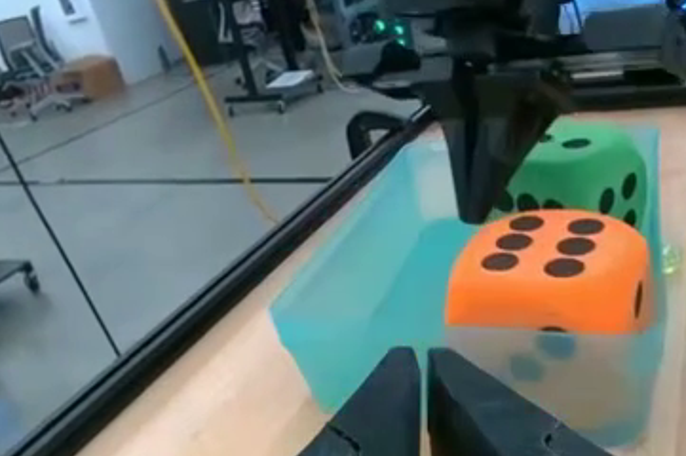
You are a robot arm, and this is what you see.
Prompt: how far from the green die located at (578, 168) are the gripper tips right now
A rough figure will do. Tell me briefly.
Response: From the fingertips, the distance to the green die located at (578, 168) comes to 28 cm.

